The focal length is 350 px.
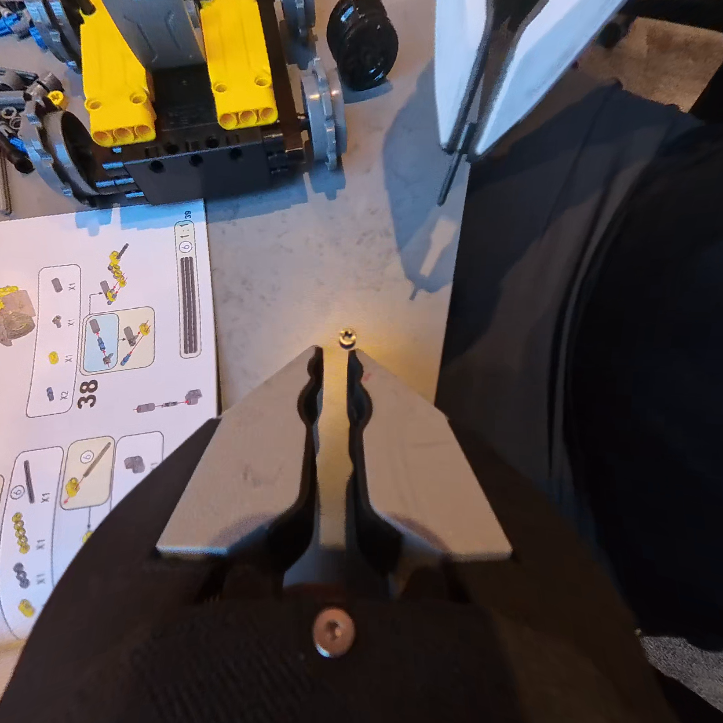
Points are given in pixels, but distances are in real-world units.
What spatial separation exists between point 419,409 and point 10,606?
0.155 meters

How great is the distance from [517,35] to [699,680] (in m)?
1.184

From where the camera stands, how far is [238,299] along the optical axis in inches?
6.33

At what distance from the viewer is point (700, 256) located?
0.194 metres

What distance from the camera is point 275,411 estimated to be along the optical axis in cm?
9.5

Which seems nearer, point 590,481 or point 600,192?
point 590,481

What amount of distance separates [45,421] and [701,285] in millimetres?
304

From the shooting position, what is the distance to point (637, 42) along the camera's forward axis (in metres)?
1.192

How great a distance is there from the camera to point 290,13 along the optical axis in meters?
0.182

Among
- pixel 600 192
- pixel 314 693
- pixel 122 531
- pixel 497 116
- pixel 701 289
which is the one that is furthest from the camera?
pixel 600 192

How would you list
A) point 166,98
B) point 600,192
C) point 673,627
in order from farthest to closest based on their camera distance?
point 600,192 → point 673,627 → point 166,98

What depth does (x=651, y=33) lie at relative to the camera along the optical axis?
47.53 inches

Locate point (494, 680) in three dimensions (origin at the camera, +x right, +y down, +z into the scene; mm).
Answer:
(17, 41, 44)

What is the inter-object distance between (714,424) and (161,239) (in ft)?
0.903

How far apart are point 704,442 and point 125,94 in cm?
29.7

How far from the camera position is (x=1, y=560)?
0.111 m

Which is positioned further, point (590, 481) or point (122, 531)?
point (590, 481)

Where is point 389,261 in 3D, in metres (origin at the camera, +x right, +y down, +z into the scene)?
(0.012, -0.046, 0.172)

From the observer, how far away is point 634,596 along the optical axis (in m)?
0.234

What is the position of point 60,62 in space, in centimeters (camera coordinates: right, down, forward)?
(-16.1, -15.9, 18.9)

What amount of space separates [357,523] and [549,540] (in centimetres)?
3.7

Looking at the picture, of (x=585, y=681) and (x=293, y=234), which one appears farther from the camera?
(x=293, y=234)

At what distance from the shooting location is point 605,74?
1.147 meters
